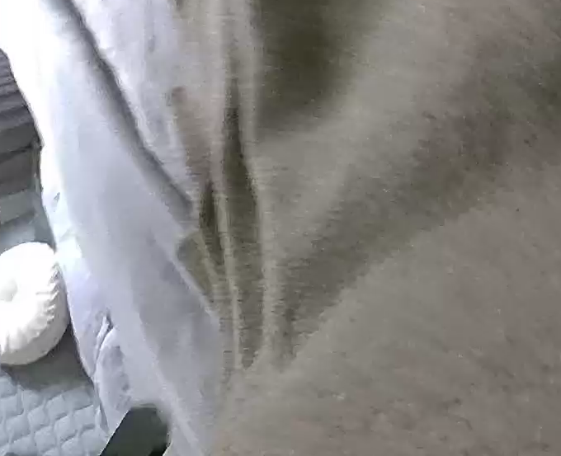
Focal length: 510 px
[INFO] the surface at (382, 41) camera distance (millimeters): 120
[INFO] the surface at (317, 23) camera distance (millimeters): 140
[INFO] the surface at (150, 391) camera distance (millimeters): 486
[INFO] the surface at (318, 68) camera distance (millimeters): 147
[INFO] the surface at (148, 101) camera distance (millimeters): 337
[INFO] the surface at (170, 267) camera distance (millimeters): 344
